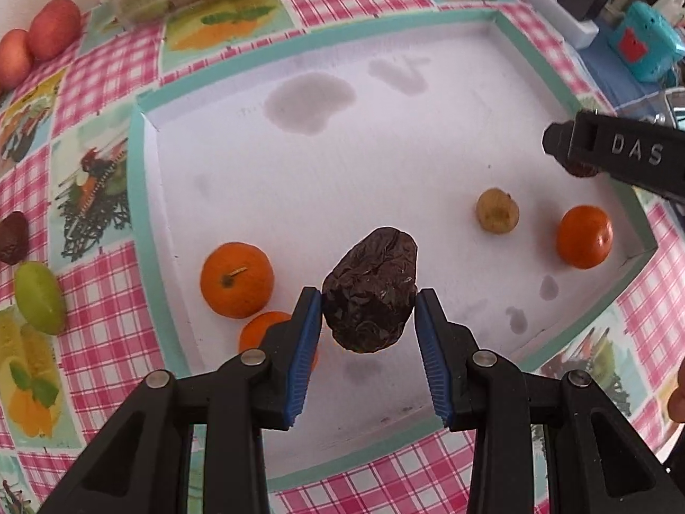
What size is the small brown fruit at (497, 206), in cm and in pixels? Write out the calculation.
Physical size: about 2.6 cm
Edge pixels: (497, 188), (497, 234)
Size in the image = 234 - 188 = 46 px
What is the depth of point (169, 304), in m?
0.141
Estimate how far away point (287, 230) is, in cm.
17.4
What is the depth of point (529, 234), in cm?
18.5
